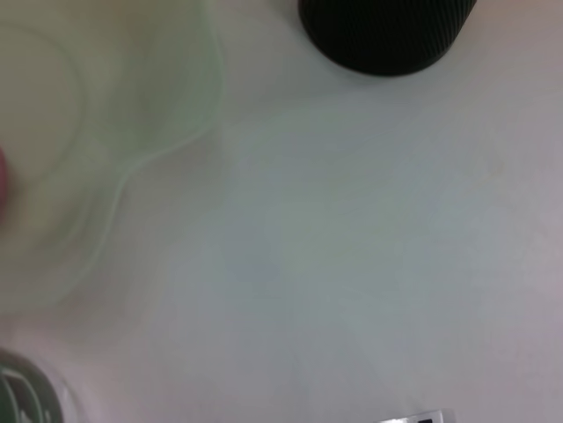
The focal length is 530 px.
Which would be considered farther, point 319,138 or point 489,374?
point 319,138

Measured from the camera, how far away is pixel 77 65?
24.3 cm

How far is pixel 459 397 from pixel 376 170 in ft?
0.314

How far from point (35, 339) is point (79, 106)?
0.100 metres

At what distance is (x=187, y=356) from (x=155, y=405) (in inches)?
0.78

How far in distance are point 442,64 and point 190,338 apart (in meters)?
0.171

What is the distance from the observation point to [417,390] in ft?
0.651

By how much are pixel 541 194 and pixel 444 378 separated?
93 mm

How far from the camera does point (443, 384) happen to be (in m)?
0.200

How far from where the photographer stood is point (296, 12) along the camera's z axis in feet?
0.863

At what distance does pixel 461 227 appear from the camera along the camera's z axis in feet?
0.737

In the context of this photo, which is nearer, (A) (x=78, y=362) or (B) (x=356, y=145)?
(A) (x=78, y=362)

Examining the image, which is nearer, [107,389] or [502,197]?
[107,389]

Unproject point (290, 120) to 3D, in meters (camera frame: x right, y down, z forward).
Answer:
(0.007, -0.042, 0.239)

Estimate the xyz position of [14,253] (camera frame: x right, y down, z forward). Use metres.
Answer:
(-0.101, 0.015, 0.209)

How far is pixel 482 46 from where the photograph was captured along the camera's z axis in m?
0.264

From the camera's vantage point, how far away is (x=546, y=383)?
203 mm

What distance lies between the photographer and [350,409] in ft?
0.638

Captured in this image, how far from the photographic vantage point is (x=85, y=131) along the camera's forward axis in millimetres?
231

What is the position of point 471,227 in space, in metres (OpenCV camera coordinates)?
(0.082, 0.006, 0.225)

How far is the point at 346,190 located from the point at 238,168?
0.153 feet
